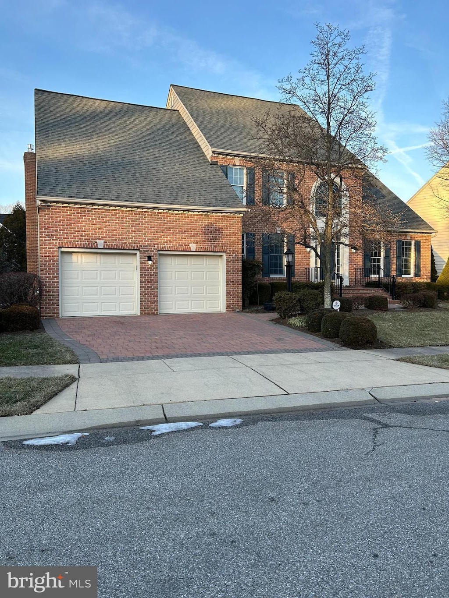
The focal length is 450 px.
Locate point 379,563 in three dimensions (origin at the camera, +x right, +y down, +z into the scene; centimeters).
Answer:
(94, 161, 273)

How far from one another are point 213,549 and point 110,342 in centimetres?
841

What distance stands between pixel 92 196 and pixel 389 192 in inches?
671

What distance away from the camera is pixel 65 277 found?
48.9 ft

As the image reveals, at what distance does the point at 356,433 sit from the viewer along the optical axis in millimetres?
5148

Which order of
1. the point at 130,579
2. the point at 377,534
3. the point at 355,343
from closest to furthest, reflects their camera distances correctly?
the point at 130,579 < the point at 377,534 < the point at 355,343

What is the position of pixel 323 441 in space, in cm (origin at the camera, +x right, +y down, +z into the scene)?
(108, 155, 489)

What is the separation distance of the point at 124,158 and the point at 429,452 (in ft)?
51.6

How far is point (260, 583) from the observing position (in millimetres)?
2537

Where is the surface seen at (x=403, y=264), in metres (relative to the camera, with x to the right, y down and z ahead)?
(9.74, -1.86, 24.44)

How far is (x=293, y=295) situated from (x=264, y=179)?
4.26 metres

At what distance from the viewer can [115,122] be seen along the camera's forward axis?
19688 mm

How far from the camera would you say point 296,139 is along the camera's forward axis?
45.3 feet

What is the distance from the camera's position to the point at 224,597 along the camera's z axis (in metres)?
2.43

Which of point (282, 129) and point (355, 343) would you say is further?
point (282, 129)

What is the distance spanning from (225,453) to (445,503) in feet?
6.56

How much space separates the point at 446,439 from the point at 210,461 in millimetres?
2670

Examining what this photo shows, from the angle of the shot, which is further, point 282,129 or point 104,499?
point 282,129

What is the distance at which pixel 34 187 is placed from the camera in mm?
19016

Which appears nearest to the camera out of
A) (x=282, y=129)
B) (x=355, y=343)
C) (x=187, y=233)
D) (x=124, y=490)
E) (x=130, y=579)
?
(x=130, y=579)

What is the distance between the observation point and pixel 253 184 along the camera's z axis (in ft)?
61.6

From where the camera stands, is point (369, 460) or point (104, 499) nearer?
point (104, 499)

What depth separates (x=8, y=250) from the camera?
24.0 meters
